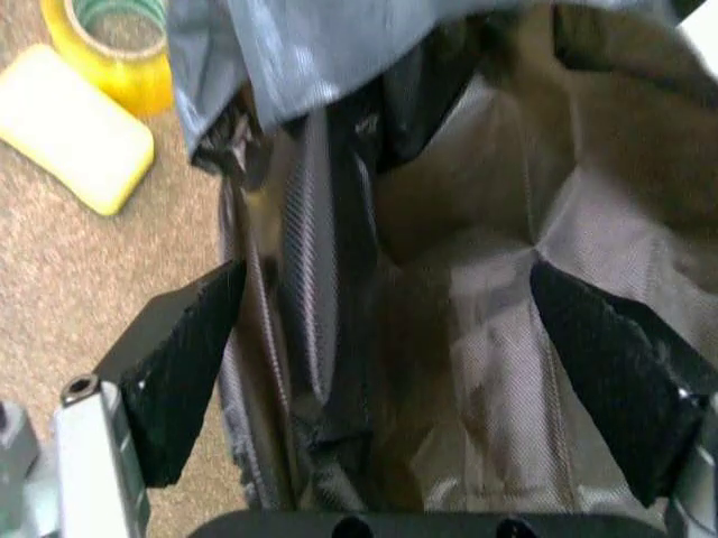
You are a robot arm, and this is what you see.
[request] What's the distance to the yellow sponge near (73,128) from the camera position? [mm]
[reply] 312mm
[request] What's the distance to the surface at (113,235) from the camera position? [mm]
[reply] 328mm
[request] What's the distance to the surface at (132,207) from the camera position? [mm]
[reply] 341mm
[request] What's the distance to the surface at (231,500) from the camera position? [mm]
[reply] 309mm
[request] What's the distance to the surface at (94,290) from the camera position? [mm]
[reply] 312mm
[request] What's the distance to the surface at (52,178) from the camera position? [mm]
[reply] 320mm
